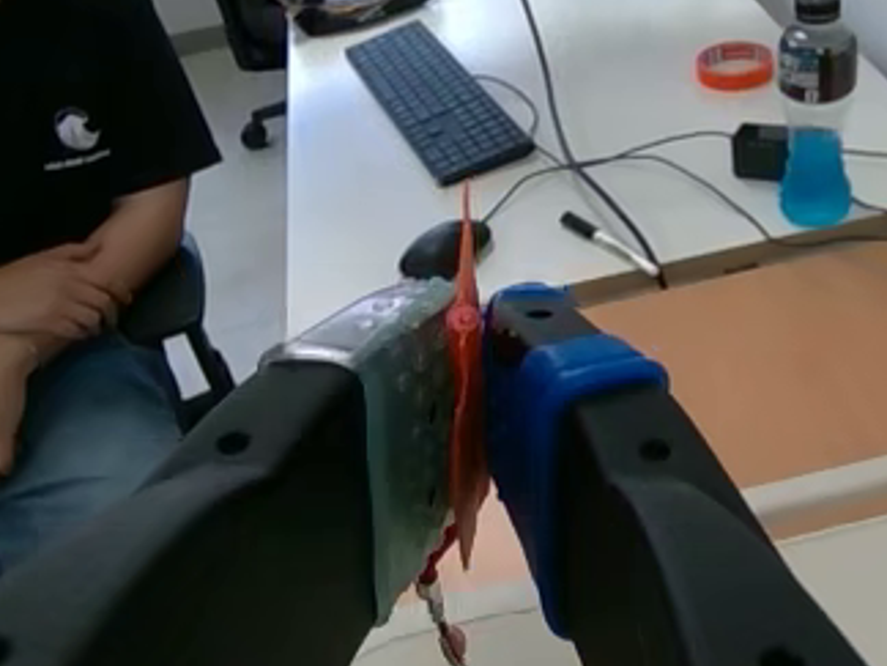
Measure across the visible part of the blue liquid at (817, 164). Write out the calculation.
Actual size ≈ 9.3 cm
Endpoints: (817, 130), (817, 226)
Size in the image = 226 - 130 = 96 px
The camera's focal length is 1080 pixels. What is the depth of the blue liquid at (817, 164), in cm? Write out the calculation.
Distance from the camera = focal length × actual size / size in the image = 1080 × 9.3 / 96 = 104.6 cm
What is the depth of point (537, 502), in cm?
10.6
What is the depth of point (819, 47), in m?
0.915
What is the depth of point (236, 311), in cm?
223.7
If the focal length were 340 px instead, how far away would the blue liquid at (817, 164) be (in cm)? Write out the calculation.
Distance from the camera = focal length × actual size / size in the image = 340 × 9.3 / 96 = 32.9 cm
